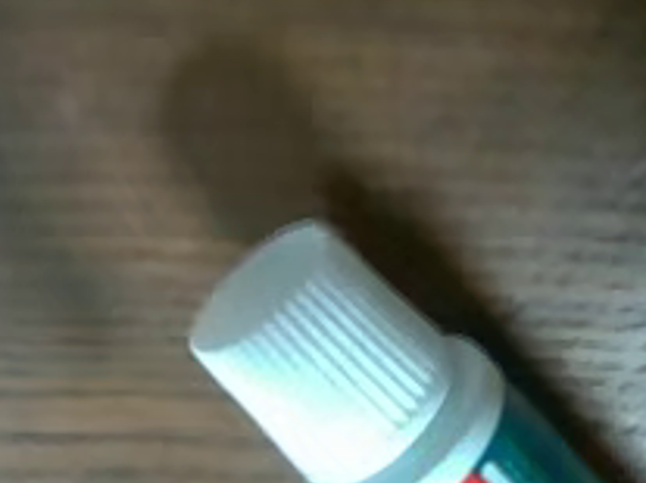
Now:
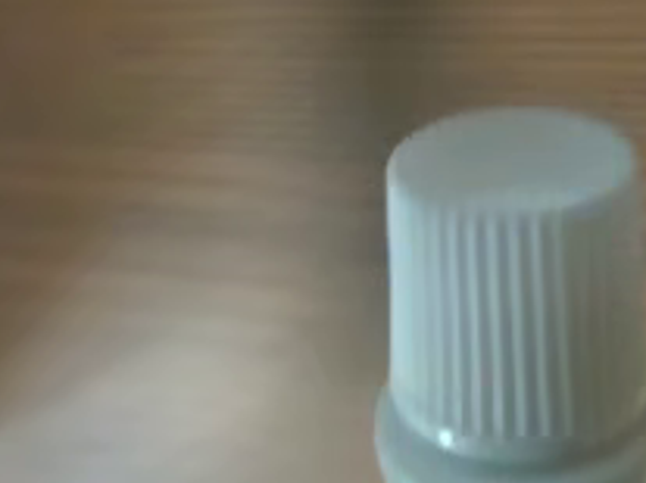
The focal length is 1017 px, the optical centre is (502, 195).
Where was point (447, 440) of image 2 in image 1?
moved
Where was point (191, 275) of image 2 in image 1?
out of view
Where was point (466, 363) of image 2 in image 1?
moved
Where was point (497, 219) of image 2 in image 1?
moved
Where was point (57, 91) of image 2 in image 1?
out of view
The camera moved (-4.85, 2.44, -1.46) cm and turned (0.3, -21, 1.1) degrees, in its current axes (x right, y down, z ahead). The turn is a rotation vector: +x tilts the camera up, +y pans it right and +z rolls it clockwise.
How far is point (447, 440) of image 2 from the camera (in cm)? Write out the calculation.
Same point in image 1: it moved, so can't triangulate
Depth by eye ~ 6.6 cm
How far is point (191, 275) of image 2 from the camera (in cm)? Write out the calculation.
Same point in image 1: out of view, so can't triangulate
Depth by eye ~ 18.8 cm
